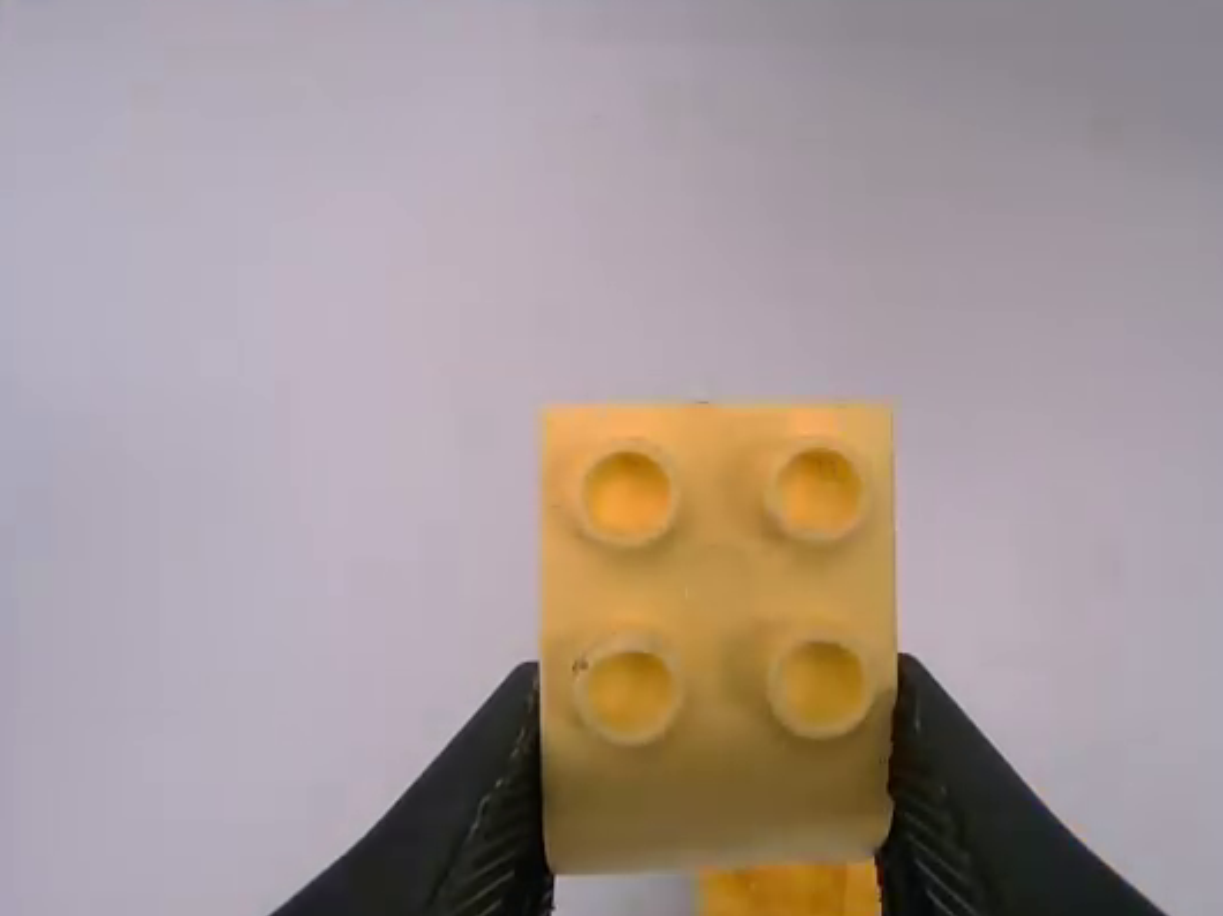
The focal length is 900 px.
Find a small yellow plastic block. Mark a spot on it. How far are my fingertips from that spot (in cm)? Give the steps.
Where the fingertips would meet: at (705, 711), depth ≈ 9.5 cm
Small yellow plastic block: at (718, 538), depth ≈ 8.1 cm
Forward = object depth - fingertip depth = 8.1 - 9.5 = -1.4 cm
Right of the fingertips ≈ 0.1 cm
Down from the fingertips ≈ -2.1 cm
Total distance = √(forward² + right² + down²) = √((-1.4)² + 0.1² + (-2.1)²) = 2.5 cm
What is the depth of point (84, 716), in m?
0.313
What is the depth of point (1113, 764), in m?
0.282
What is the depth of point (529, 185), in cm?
36.8
